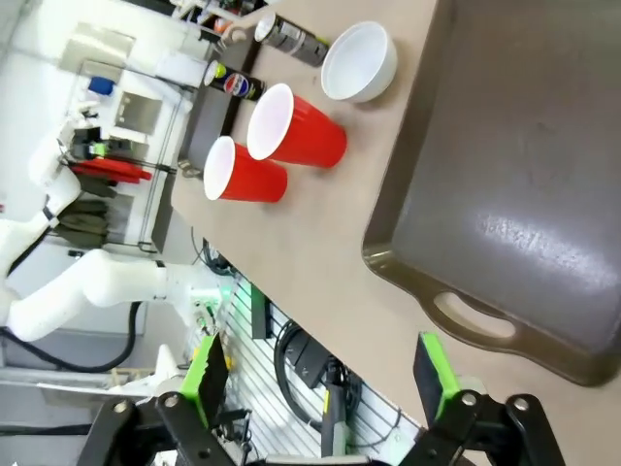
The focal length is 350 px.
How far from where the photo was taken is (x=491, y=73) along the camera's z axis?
301mm

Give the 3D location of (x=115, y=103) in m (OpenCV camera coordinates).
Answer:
(-2.117, -1.459, 3.129)

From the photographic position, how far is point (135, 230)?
378.9cm

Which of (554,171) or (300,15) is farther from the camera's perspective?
(300,15)

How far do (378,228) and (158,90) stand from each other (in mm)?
3790

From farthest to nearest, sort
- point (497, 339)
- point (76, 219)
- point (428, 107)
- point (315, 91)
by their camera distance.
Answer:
point (76, 219), point (315, 91), point (428, 107), point (497, 339)

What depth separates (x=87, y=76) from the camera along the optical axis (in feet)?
9.281

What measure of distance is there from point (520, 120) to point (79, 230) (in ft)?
13.514

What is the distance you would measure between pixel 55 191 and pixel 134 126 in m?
3.046

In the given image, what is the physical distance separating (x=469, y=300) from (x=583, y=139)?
0.594 feet

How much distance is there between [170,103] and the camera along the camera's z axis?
3.449m

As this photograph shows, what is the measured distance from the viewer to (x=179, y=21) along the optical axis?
308.5 centimetres

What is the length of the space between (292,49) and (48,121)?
369.0 centimetres

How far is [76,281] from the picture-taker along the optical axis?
0.718m

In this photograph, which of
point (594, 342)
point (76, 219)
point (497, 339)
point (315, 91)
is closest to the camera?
point (594, 342)

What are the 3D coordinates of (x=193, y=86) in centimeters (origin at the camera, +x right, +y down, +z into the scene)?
(-134.6, -170.1, 348.4)

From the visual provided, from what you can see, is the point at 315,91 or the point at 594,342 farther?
the point at 315,91

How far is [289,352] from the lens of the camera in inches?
27.91

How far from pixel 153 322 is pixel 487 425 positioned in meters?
4.372

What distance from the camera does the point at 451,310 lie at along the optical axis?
1.021ft

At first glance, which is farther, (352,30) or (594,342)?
(352,30)

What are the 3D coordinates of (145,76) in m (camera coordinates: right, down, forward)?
(-1.817, -1.756, 3.174)

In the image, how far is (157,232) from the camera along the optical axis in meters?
3.849
